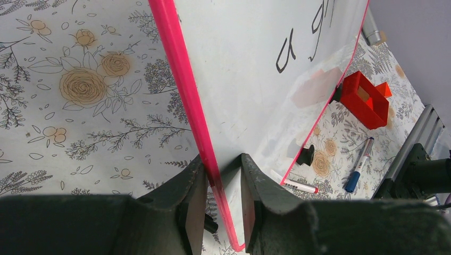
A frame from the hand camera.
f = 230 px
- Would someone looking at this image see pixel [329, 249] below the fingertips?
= yes
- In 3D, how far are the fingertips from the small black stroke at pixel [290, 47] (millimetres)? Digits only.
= 87
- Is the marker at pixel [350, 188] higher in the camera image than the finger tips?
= no
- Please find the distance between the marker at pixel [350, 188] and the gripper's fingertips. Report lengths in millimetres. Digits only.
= 298
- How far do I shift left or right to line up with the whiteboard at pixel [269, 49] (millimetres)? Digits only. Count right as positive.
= 27
